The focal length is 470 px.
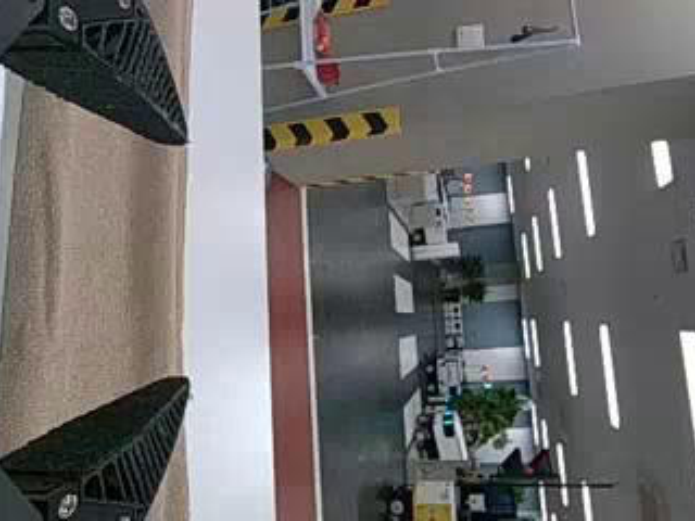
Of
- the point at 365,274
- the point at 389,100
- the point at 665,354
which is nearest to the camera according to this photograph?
the point at 389,100

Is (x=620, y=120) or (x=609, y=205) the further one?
(x=609, y=205)

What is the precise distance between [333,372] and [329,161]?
1747mm

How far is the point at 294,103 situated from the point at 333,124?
0.220m

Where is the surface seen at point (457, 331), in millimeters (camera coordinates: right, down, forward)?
(2078, 1332, 8806)

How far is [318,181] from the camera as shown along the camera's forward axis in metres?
3.003

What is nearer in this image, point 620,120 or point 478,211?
point 620,120

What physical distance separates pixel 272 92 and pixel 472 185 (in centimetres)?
720.6

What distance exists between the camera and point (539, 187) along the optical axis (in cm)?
821.3

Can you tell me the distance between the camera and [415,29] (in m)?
2.244

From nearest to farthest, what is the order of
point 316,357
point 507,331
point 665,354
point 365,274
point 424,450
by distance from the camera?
point 316,357
point 665,354
point 365,274
point 424,450
point 507,331

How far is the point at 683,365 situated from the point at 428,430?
4400mm

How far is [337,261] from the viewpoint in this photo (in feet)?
13.427

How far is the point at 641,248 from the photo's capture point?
14.268 feet

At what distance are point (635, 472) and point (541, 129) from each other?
464.7cm

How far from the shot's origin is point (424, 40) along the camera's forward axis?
2.226m

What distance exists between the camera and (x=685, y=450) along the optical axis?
149.03 inches

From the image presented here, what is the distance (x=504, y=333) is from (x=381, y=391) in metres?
4.183

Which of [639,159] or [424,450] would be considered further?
[424,450]

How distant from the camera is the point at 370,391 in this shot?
4.754 m

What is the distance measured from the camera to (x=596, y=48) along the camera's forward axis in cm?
199.5

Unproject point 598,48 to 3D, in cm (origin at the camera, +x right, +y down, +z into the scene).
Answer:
(110.3, -93.1, 199.3)

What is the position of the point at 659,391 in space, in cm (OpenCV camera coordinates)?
(292.7, 123.6, 423.8)
